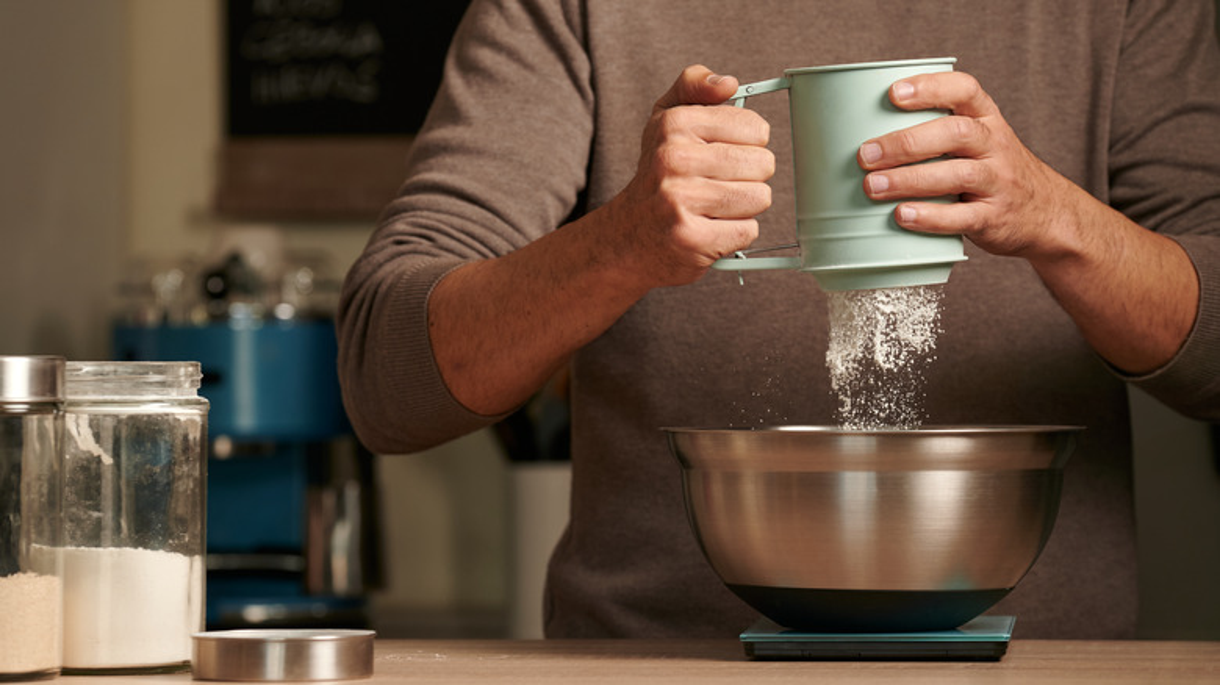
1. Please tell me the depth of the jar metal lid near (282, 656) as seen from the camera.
about 1.28 metres
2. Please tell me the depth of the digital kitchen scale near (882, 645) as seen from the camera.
about 1.36 metres
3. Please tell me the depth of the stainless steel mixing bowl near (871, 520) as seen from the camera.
about 1.32 metres
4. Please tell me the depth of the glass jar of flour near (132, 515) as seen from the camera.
about 1.33 metres
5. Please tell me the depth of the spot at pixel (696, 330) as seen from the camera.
about 1.78 metres
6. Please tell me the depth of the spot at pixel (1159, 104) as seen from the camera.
about 1.80 metres
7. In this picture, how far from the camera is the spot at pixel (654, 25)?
about 1.83 metres
